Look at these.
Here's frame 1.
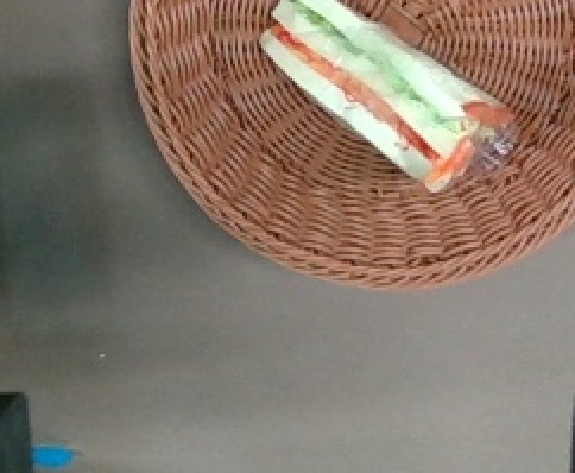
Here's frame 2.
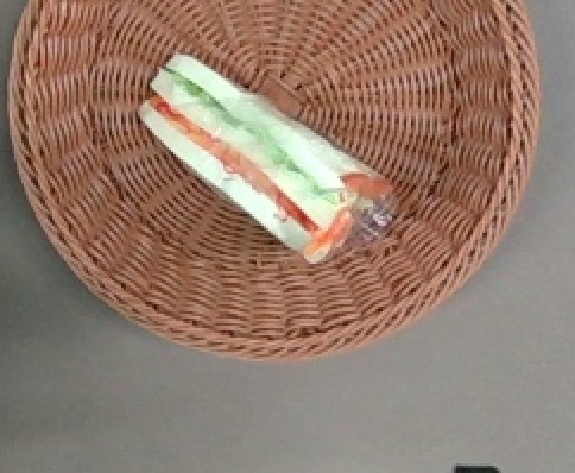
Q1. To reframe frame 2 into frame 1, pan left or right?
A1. left

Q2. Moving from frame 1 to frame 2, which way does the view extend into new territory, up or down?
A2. up

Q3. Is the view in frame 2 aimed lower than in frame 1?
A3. no

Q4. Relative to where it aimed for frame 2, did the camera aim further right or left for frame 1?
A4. left

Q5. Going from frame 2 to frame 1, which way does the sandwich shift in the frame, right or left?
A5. right

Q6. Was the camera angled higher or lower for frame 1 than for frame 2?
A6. lower

